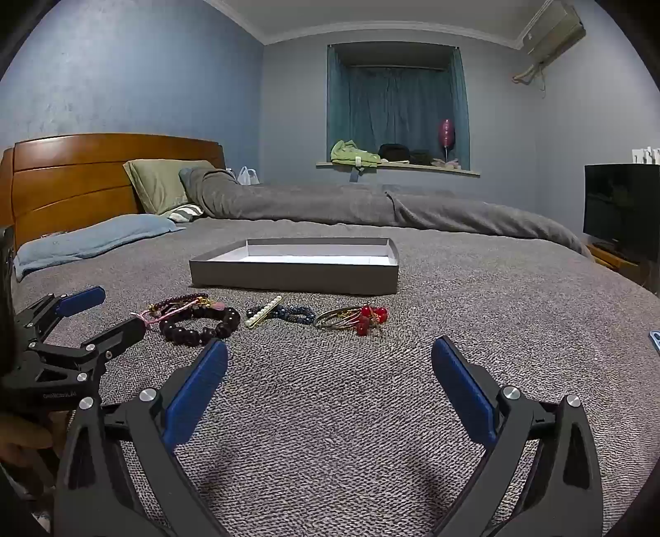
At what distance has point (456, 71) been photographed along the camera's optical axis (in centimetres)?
175.2

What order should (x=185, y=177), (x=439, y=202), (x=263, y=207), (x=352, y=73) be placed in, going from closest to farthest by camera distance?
(x=439, y=202), (x=263, y=207), (x=185, y=177), (x=352, y=73)

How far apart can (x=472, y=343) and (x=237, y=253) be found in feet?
1.418

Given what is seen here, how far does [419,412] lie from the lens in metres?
0.131

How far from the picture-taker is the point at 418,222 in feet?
2.638

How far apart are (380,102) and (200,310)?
318.0 centimetres

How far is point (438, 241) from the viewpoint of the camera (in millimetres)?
616

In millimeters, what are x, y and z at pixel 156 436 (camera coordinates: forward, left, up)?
(46, 46, -44)

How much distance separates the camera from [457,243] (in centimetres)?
58.4

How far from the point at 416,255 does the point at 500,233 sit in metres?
0.484

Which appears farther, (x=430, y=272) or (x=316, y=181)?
(x=316, y=181)

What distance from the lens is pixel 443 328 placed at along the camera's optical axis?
0.202m

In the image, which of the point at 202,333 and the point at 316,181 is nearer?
the point at 202,333

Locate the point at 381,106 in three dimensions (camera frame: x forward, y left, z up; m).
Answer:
(2.549, -0.654, 1.968)

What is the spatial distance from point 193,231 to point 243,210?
0.992 ft

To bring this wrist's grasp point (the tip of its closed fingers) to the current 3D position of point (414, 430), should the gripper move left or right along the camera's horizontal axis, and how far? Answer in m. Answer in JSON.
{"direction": "right", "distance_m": 0.050}

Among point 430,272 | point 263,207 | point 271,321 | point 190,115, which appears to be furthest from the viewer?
point 190,115

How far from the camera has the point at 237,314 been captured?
0.230 m

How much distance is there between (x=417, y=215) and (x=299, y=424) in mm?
800

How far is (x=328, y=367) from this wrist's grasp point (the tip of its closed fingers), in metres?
0.046

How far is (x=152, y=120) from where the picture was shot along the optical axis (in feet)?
3.773

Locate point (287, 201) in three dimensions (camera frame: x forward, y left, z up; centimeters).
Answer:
(101.5, 16.4, 28.5)

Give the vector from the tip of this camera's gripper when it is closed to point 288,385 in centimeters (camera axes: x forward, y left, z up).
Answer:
(2.4, 2.7, -3.9)

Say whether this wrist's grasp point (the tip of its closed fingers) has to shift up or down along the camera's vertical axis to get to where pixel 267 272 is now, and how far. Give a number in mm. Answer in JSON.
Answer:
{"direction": "up", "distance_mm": 35}

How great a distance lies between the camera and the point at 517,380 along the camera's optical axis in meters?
0.134

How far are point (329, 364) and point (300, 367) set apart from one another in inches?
0.80

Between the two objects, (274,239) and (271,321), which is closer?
(271,321)
